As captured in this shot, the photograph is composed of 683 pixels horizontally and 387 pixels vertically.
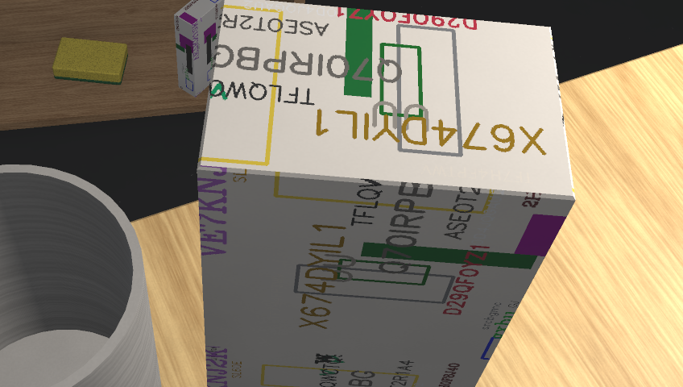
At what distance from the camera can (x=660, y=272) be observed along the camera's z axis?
416mm

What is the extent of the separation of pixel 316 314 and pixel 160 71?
4.578 ft

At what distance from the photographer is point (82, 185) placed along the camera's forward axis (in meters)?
0.281

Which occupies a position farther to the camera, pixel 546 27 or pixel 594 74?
pixel 594 74

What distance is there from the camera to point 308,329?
0.296m

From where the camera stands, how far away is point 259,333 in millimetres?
300

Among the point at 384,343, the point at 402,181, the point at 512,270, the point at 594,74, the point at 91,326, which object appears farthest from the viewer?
the point at 594,74

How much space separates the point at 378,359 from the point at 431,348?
20 millimetres

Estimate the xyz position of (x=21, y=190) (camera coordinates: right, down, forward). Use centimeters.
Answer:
(-10.0, -0.1, 28.9)

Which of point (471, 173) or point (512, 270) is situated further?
point (512, 270)

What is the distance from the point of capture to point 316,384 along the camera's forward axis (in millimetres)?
332

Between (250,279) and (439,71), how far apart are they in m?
0.082

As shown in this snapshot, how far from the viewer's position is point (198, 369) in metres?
0.367

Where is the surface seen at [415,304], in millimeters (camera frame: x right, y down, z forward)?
(22, 34, 281)

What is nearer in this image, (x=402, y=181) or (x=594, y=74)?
(x=402, y=181)

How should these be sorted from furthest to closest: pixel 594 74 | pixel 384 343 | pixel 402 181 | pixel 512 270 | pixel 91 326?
pixel 594 74 → pixel 91 326 → pixel 384 343 → pixel 512 270 → pixel 402 181

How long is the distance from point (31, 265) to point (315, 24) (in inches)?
5.57

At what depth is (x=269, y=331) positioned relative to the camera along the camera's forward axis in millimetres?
299

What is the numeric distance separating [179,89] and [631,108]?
1221 millimetres

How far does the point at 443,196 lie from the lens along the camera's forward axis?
23.4 centimetres

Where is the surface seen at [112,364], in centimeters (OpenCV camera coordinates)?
(-6.3, 4.7, 25.5)

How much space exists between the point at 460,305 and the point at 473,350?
0.031 metres

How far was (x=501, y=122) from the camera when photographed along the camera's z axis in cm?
24.5
